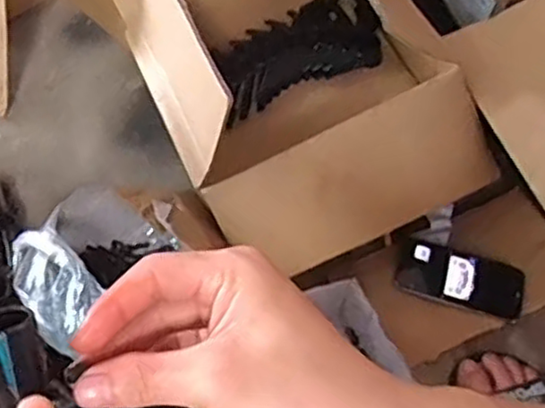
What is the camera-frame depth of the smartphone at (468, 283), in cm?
82.9
